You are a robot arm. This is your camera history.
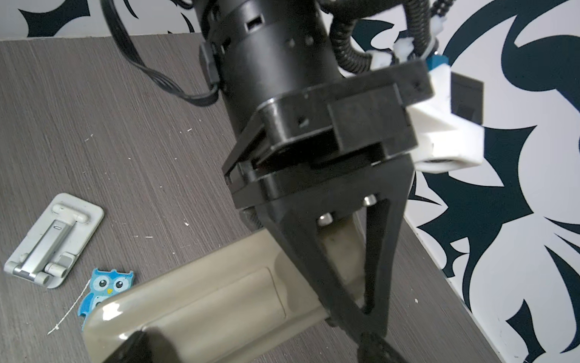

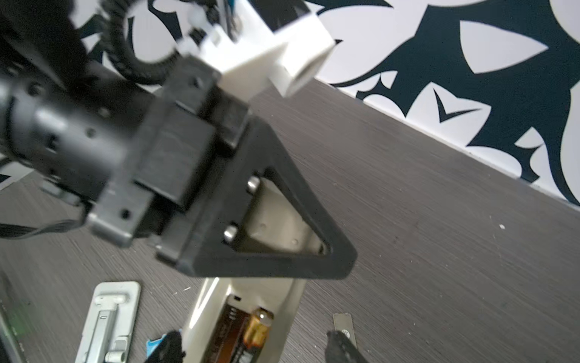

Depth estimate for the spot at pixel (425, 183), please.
Maybe 19 inches.
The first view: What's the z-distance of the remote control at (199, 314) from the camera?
About 4 inches from the camera.
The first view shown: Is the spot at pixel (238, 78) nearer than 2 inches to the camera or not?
nope
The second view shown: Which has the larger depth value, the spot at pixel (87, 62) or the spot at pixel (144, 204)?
The spot at pixel (87, 62) is deeper.
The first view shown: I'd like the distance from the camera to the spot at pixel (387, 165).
The spot at pixel (387, 165) sits about 4 inches away.
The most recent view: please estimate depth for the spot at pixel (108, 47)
The camera is 4 inches from the spot at pixel (108, 47).
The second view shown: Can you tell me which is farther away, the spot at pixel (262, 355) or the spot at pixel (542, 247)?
The spot at pixel (542, 247) is deeper.
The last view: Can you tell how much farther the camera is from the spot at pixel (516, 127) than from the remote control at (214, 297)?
Around 15 inches, I think.
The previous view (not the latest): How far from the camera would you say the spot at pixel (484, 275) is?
It's 22 inches away.
